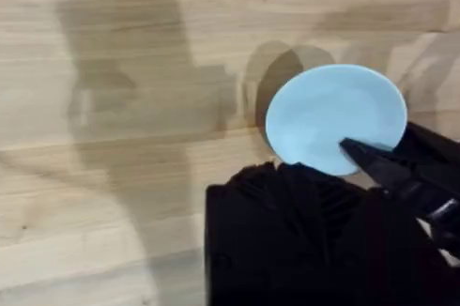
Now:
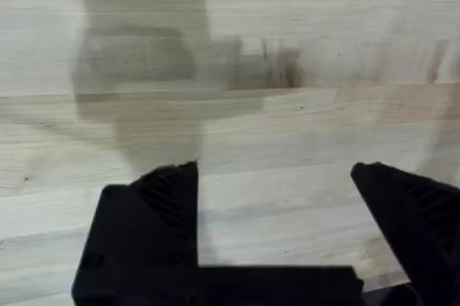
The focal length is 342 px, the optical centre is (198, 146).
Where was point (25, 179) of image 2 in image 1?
[23, 228]
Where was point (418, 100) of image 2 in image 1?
hidden
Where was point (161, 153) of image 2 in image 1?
[153, 194]
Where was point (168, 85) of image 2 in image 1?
[157, 130]
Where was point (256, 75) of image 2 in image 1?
[239, 116]
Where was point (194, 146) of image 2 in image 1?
[185, 186]
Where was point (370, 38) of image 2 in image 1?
hidden
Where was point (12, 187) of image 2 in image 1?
[11, 236]
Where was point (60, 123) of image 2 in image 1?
[56, 172]
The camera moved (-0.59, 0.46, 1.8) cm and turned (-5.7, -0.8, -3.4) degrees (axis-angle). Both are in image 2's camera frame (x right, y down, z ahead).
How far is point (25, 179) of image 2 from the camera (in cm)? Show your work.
In image 1: (23, 228)
Lens distortion: small
Corrected for the turn = (23, 228) rotated by (5.7, 0.8, 3.4) degrees = (28, 182)
Disparity in x = 28 - 25 = 3 px, too small to triangulate
Depth ≈ 29.5 cm
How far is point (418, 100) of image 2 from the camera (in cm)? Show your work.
In image 1: hidden, so can't triangulate
Depth ≈ 37.9 cm
